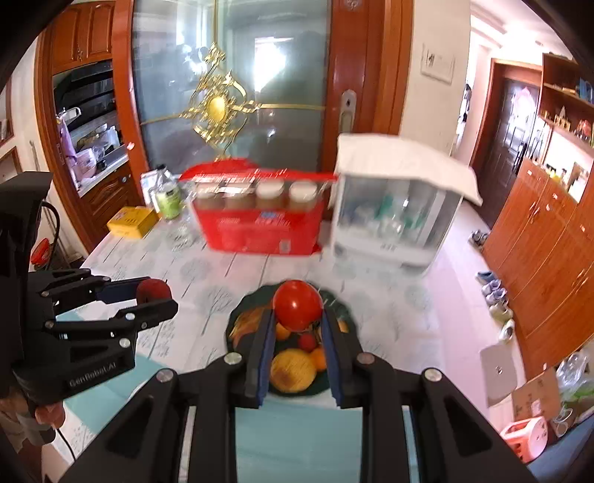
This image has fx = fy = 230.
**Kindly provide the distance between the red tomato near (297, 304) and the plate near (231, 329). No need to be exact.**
12 inches.

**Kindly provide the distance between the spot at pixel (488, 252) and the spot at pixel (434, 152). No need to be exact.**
75 inches.

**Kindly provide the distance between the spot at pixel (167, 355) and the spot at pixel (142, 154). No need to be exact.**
25 inches.

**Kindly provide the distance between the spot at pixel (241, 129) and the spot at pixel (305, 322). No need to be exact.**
23 inches.

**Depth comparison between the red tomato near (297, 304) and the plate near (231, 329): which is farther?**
The plate.

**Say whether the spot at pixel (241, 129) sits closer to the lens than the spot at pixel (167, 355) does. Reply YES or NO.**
NO.

